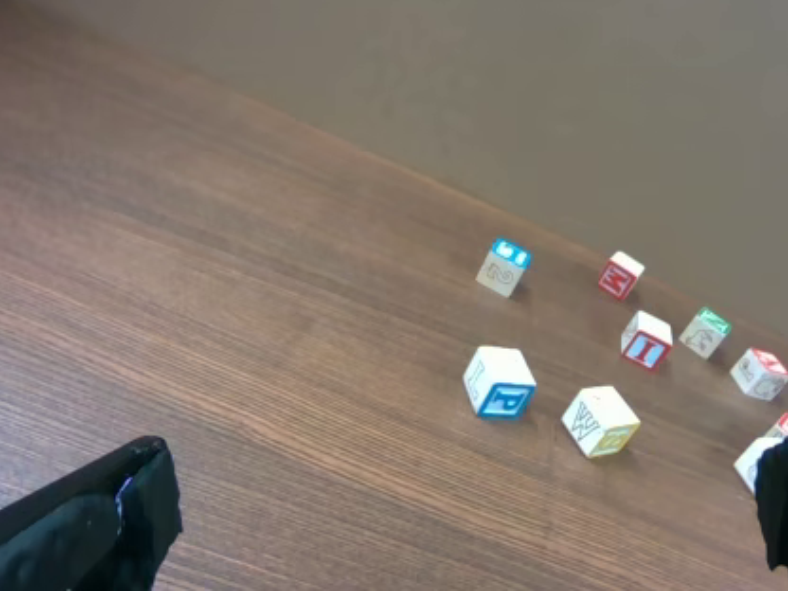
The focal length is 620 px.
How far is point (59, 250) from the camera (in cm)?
34.0
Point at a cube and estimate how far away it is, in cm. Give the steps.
Location: (601, 421)
Opposite edges: (578, 395), (621, 448)
Size in the image = √((621 − 578)² + (448 − 395)²) = 68 px
Real size ≈ 4.4 cm
Distance = focal length × real size / size in the image = 620 × 4.4 / 68 = 40.1 cm
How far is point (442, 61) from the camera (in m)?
0.57
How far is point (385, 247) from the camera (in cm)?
48.4
